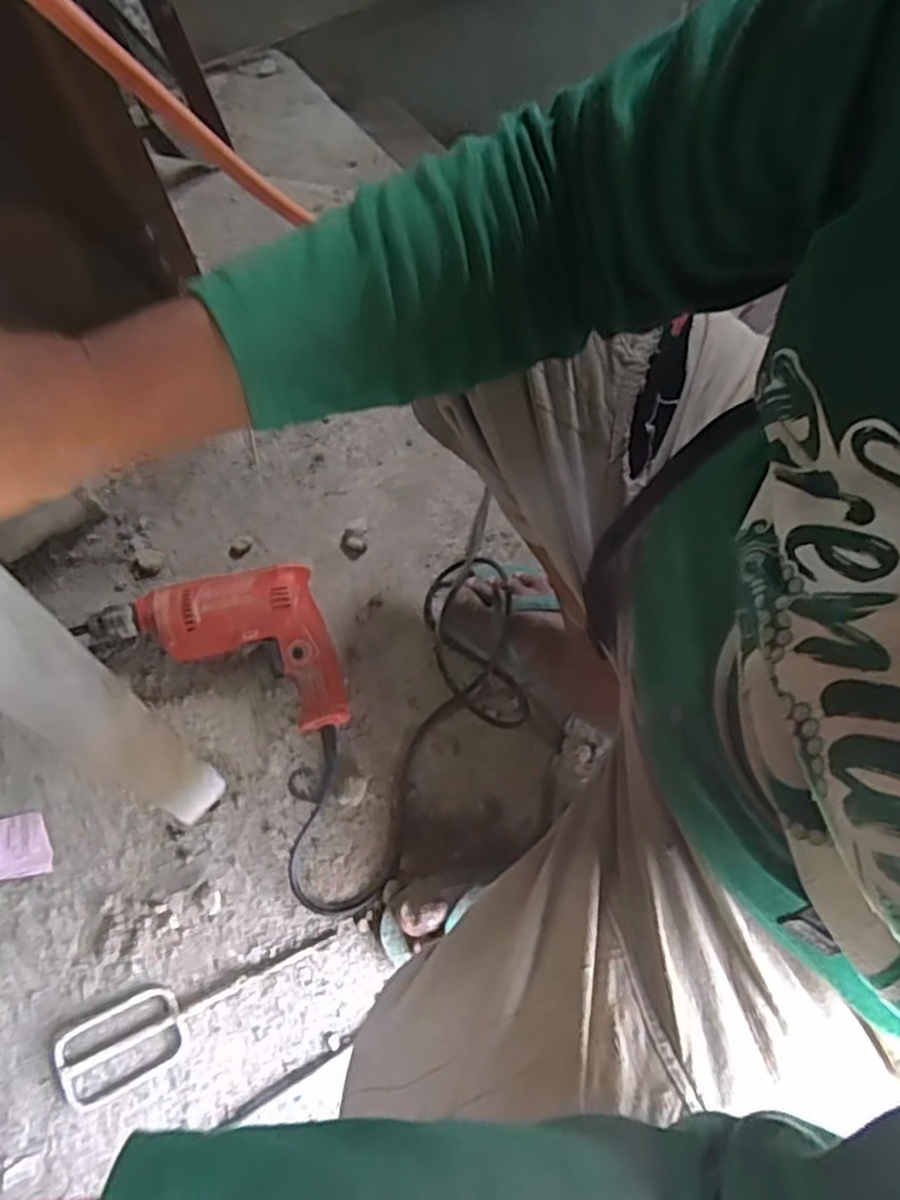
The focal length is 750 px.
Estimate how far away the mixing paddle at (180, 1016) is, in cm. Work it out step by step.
Edge pixels: (56, 1083), (335, 929)
Actual size ≈ 26.9 cm
Apparent size = √((335 − 56)² + (1083 − 929)²) = 319 px
Depth = focal length × actual size / apparent size = 750 × 26.9 / 319 = 63.2 cm
